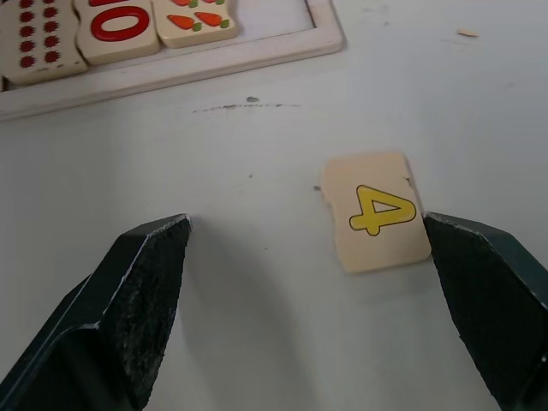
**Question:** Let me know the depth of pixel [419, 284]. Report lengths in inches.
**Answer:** 3.8

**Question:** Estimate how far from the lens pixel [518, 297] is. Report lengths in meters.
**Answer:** 0.063

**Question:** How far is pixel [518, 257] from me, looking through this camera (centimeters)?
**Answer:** 6.7

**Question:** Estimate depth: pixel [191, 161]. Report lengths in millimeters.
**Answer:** 110

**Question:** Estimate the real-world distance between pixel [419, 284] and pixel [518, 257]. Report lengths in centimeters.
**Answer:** 3.2

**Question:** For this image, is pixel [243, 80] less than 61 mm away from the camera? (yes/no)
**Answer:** No.

